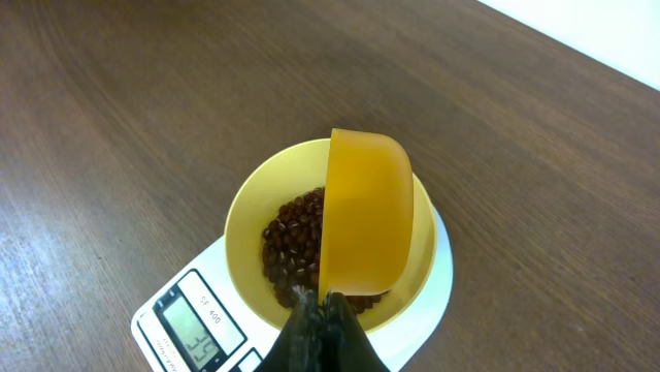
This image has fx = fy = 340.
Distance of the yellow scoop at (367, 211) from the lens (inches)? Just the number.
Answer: 4.2
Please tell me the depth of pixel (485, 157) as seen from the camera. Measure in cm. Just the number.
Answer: 30.1
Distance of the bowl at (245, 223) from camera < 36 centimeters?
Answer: Yes
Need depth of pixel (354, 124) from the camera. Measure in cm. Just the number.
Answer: 32.8
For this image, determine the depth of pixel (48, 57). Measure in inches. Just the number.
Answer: 16.0
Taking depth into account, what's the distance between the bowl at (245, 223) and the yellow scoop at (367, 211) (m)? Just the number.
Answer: 0.120
